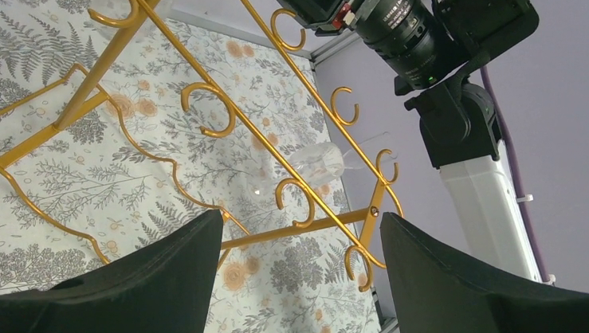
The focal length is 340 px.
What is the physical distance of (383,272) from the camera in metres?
0.870

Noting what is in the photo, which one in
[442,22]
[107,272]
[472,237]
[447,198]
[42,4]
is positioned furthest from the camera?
[447,198]

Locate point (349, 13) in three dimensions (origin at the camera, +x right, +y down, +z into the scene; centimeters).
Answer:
(4.3, -11.7, 26.4)

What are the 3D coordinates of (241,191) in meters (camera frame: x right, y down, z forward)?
(-0.094, 0.046, 0.624)

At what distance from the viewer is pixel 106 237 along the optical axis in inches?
17.49

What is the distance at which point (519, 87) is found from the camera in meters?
0.652

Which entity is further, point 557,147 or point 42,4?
point 557,147

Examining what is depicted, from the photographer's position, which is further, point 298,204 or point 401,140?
point 401,140

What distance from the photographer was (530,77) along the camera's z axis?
0.639 metres

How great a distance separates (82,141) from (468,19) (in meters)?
0.470

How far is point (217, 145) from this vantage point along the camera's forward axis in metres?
0.614

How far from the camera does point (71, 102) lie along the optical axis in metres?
0.355

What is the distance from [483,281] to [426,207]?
2.525 ft

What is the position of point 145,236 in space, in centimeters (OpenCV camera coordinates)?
(-20.6, 9.7, 47.9)

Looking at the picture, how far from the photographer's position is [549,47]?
24.30 inches

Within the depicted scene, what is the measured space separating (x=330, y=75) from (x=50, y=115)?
26.77 inches

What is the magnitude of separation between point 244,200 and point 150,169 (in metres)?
0.173

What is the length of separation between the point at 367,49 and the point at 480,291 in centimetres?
88.5

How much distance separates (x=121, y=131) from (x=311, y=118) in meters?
0.454

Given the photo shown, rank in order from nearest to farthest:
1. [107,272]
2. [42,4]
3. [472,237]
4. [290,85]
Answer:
[107,272] < [472,237] < [42,4] < [290,85]

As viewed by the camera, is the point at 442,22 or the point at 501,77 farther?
the point at 501,77

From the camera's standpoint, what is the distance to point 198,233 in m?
0.117

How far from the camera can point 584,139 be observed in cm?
58.6
